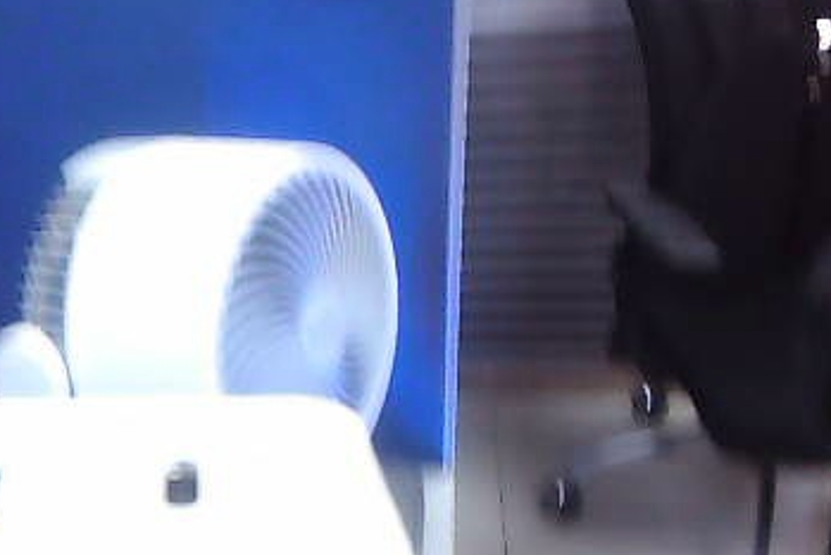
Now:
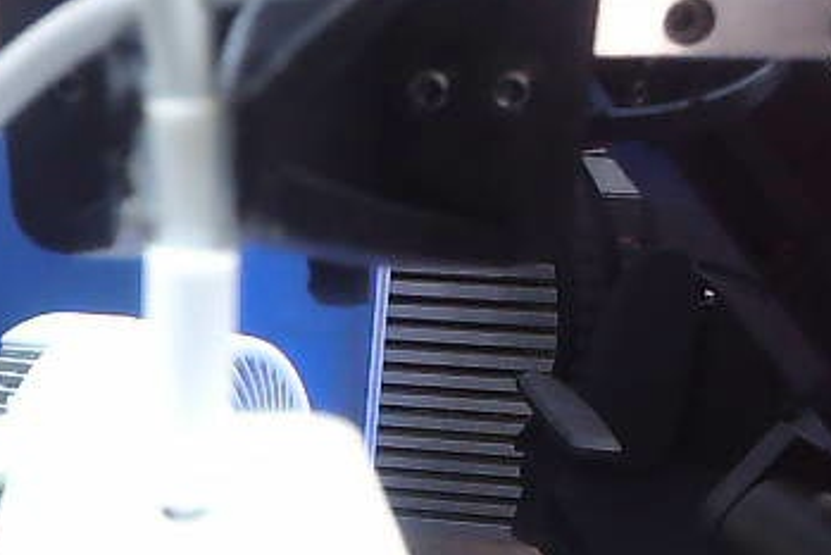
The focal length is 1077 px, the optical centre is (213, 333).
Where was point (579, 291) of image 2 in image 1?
[672, 92]
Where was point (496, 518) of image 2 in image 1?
[589, 335]
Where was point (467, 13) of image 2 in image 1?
moved
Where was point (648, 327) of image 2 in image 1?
[748, 124]
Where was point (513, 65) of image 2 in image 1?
moved
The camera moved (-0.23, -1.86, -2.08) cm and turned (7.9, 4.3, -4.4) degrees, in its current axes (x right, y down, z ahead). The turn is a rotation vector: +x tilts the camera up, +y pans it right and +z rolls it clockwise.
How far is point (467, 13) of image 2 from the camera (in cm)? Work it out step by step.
In image 1: it moved, so can't triangulate
Depth ≈ 13.6 cm
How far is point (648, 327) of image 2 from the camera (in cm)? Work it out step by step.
In image 1: (748, 124)
Lens distortion: small
Without the rotation = (748, 124) rotated by (-7.9, -4.3, 4.4) degrees = (652, 316)
Disparity in y = 316 − 327 = -11 px
Pixels from centre = 316 − 333 = -17 px
Depth = (focal length × move down − pixels from centre × move ahead) ÷ disparity = (1077 × (-1.86) − (-17) × (-2.08)) ÷ (-11) = (-2003.22 − 35.36) ÷ (-11) = -2038.58 ÷ (-11) = 185.3 cm
